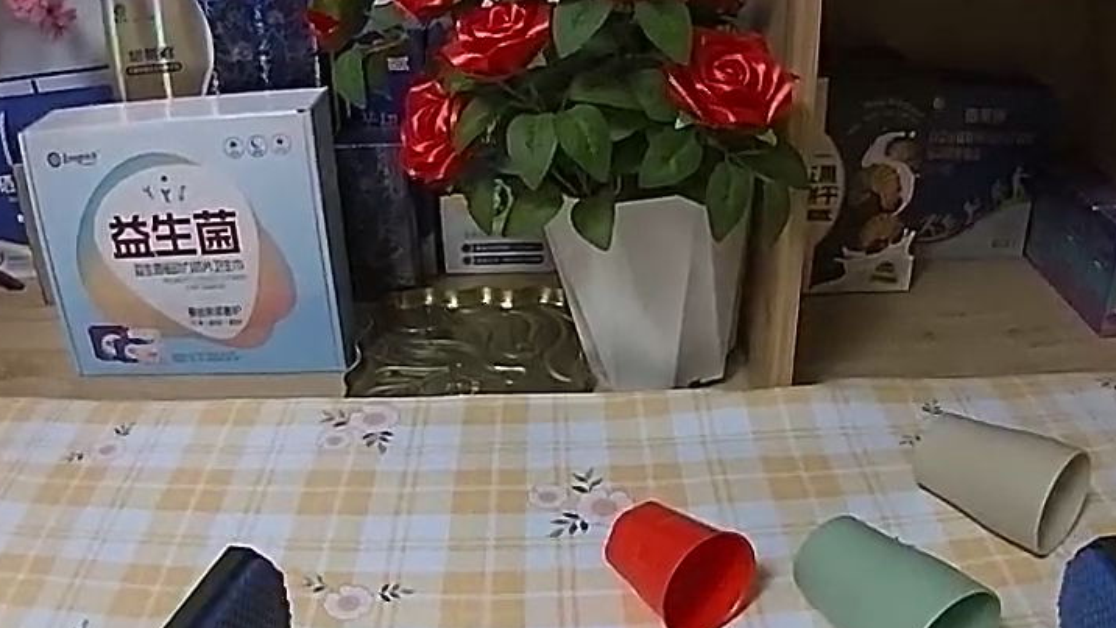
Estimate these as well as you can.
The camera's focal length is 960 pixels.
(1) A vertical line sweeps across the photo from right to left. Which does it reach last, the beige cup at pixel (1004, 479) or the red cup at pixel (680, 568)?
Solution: The red cup.
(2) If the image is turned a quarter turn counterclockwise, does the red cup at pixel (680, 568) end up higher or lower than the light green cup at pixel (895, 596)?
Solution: Lower.
